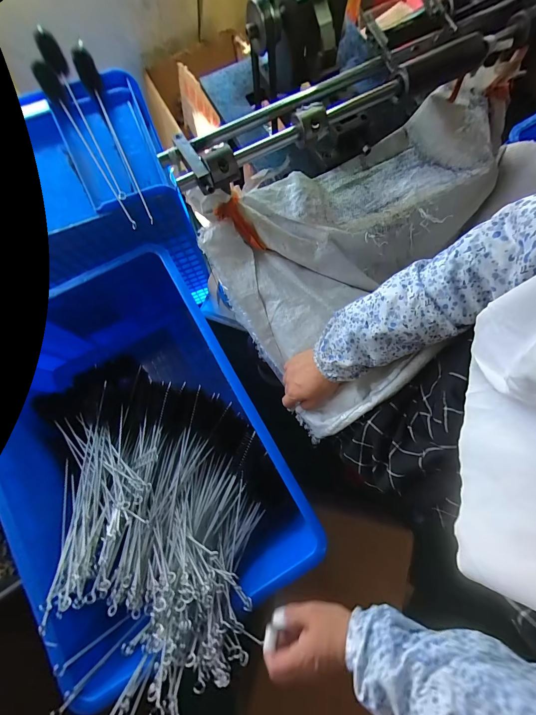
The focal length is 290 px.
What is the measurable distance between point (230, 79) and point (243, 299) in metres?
0.386

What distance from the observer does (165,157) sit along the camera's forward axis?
14.36 inches

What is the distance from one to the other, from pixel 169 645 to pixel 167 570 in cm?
7.7

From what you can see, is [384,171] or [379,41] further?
[384,171]

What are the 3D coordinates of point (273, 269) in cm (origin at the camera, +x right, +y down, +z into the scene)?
(0.8, -13.3, 44.5)

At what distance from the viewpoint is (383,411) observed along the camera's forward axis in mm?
381

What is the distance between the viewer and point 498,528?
0.537 feet

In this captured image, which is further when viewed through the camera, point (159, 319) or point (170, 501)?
point (159, 319)

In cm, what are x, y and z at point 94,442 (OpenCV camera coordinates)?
(-33.2, 16.2, 55.7)

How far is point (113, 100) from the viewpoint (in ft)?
1.697

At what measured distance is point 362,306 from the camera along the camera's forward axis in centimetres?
35.3

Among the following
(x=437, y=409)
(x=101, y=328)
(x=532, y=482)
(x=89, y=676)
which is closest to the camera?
(x=532, y=482)

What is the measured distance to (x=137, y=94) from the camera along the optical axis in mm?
531

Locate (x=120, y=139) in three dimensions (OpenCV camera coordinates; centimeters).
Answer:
(-26.0, -38.3, 51.3)

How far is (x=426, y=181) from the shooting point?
1.489ft

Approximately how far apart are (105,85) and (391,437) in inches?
29.07

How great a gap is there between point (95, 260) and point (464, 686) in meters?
0.806

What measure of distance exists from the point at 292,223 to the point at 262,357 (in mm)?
221

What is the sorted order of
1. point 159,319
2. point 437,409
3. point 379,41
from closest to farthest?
point 437,409 → point 379,41 → point 159,319

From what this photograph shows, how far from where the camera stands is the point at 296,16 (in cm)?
39.9

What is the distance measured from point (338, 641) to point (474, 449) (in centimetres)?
29.2

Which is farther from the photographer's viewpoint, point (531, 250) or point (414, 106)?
point (414, 106)

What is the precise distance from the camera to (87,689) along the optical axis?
410mm
